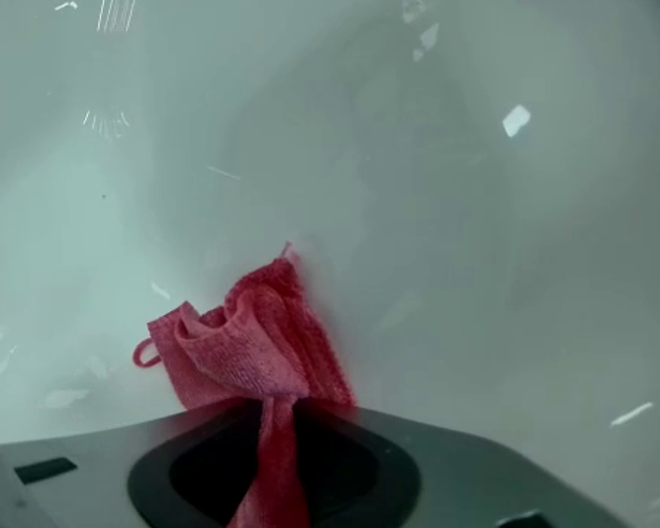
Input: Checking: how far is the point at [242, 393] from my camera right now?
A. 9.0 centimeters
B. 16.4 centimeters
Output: A
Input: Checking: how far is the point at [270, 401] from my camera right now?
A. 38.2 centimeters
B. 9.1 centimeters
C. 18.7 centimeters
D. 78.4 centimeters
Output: B
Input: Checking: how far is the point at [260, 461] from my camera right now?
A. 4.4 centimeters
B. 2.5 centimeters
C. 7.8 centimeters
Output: C
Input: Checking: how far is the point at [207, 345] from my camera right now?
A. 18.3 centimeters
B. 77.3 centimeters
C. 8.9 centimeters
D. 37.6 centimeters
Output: C
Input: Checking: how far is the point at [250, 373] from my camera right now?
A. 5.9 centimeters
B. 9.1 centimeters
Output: B
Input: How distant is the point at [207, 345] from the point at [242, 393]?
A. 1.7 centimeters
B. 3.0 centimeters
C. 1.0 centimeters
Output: B
